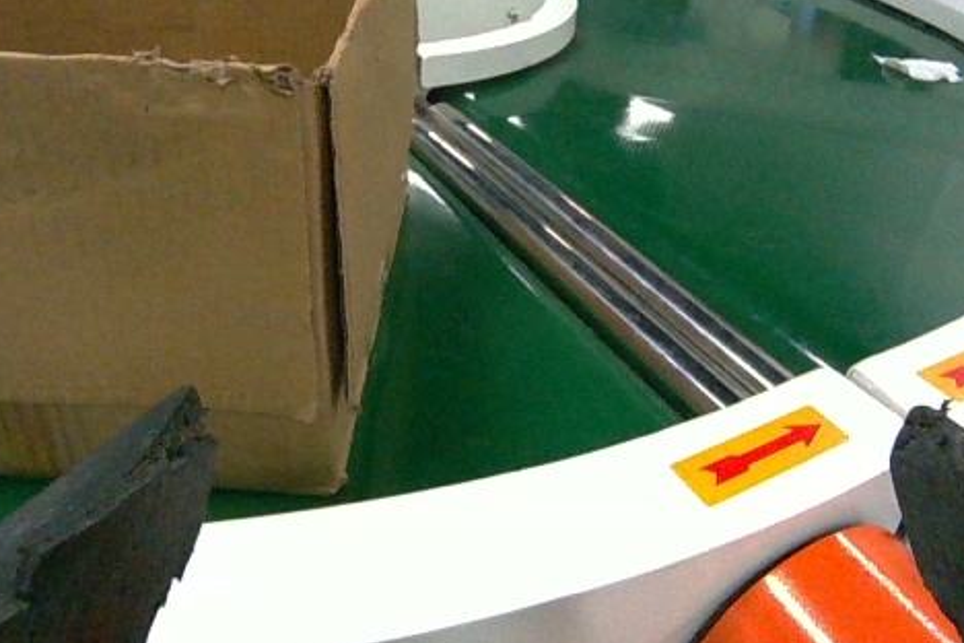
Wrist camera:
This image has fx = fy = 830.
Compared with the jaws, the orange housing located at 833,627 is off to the right.
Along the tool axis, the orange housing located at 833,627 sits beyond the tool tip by 4.1 in.
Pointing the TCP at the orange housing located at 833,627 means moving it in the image down.
